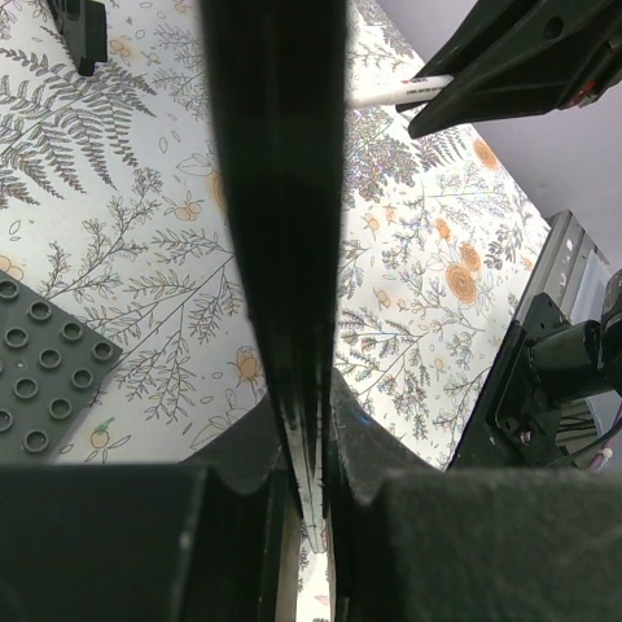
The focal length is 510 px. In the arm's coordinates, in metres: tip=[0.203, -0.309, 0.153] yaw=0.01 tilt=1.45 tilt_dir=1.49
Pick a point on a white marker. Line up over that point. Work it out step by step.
White marker: at (421, 90)
Going straight down, the gripper lands at: (153, 469)
Error right in the image ≈ 0.051 m
Error up in the image ≈ 0.158 m
Image right, in the arm's axes = (cos(yaw), sin(yaw)) = (cos(0.01), sin(0.01)) = (1.000, 0.010)
Image up, in the arm's axes = (-sin(yaw), cos(yaw)) = (-0.010, 1.000)
Move = error right * image right + error up * image up = 0.051 * (1.000, 0.010) + 0.158 * (-0.010, 1.000) = (0.049, 0.159) m
New position = tip + move = (0.203, -0.309) + (0.049, 0.159) = (0.252, -0.150) m
Length of the move = sqrt(0.049^2 + 0.159^2) = 0.166 m
Lined up before the move (within 0.02 m)? 0.166 >= 0.02, so no
